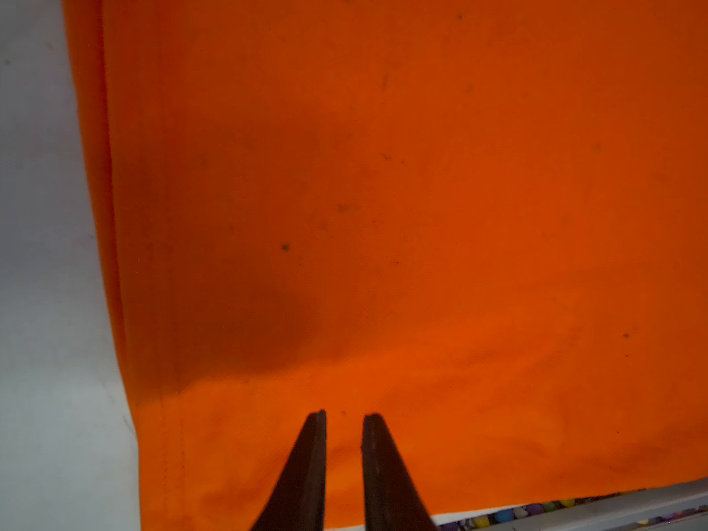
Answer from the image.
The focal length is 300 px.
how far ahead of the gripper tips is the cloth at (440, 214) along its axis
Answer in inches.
Around 2.1 inches forward.
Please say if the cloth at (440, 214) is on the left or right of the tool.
Right!
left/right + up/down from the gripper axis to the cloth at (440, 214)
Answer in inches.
Shift 1.4 inches right and 1.9 inches up.
